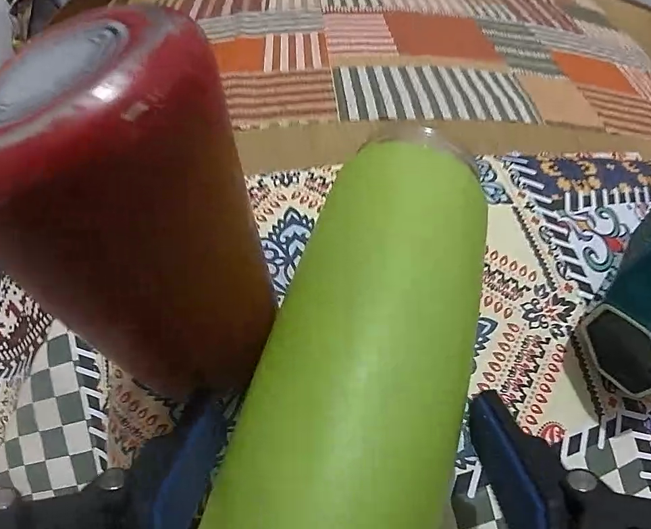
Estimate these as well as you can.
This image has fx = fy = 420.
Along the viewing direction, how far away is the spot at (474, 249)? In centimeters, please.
12.0 centimeters.
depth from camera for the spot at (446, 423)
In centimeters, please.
9.2 centimeters.
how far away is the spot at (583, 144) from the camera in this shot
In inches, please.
18.9 inches.
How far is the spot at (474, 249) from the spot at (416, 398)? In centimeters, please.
5.3 centimeters.
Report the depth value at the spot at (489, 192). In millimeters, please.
197 millimeters.
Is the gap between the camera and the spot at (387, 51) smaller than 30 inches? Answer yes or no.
Yes.
